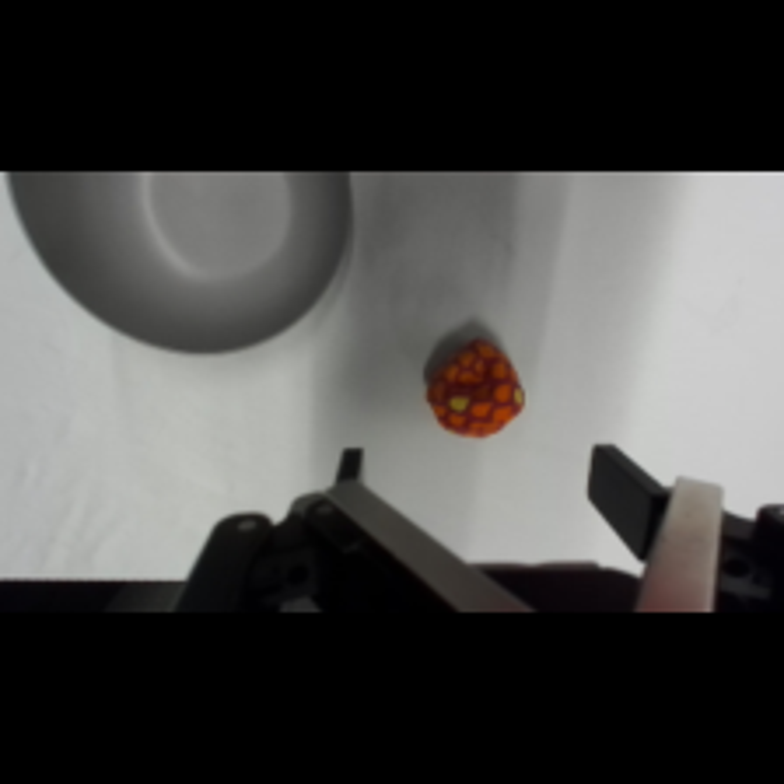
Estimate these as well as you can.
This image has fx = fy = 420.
**To reach the grey bowl at (183, 253), does the red ball at (477, 390) need to go left or right, judging by the image?
(A) right (B) left**
(B) left

**Which vertical direction in the frame gets the red ball at (477, 390) over to the grey bowl at (183, 253)?
(A) up (B) down**
(A) up

**From what you can see, is the red ball at (477, 390) too wide to fit between fingers opened to 0.1 metres?
(A) Yes (B) No**
(B) No

